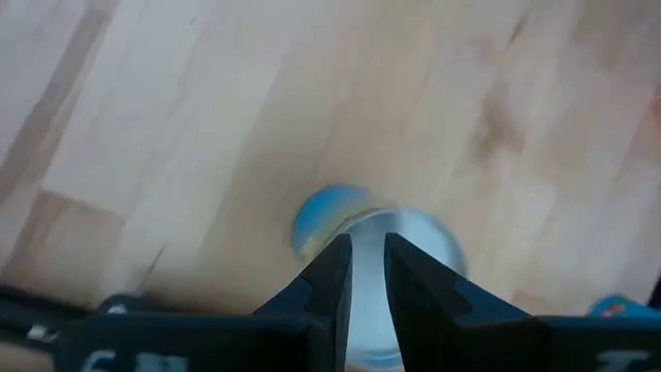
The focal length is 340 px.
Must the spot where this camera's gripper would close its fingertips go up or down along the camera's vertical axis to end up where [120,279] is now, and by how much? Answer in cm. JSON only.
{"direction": "down", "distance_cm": 3.5}

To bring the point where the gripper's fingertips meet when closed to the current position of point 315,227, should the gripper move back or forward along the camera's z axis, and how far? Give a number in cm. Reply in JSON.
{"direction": "forward", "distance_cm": 10.2}

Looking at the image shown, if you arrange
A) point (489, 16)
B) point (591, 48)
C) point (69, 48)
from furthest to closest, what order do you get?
point (591, 48), point (489, 16), point (69, 48)

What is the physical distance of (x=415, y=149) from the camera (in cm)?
23.5

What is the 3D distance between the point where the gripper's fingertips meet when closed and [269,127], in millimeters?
128

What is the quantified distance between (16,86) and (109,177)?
0.07 metres

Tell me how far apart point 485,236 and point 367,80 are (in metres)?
0.15

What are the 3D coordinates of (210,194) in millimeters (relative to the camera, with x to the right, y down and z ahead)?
(-77, 3, 207)

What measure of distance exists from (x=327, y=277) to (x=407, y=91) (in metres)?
0.19

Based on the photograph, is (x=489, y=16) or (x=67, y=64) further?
(x=489, y=16)

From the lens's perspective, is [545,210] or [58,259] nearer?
[58,259]

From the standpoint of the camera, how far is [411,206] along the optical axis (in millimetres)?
239

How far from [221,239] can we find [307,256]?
0.06 metres

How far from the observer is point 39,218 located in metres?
0.19

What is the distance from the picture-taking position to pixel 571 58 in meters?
0.26

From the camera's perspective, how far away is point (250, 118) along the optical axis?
20.8 centimetres

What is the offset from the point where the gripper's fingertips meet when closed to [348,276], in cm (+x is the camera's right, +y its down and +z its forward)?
(-0.7, 0.2, -3.0)

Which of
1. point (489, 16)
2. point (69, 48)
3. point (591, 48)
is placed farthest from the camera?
point (591, 48)

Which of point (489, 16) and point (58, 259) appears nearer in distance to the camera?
point (58, 259)

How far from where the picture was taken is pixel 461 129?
24.1 centimetres

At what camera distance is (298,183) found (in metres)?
0.22

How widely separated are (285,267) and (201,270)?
5.3 cm

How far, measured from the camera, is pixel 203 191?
20.6 cm

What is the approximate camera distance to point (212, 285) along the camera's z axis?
0.21 metres

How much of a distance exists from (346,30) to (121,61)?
13.5 cm

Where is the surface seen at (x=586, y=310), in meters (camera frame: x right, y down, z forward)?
(0.220, 0.105, 0.287)

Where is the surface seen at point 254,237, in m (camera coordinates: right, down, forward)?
(-0.051, 0.031, 0.216)
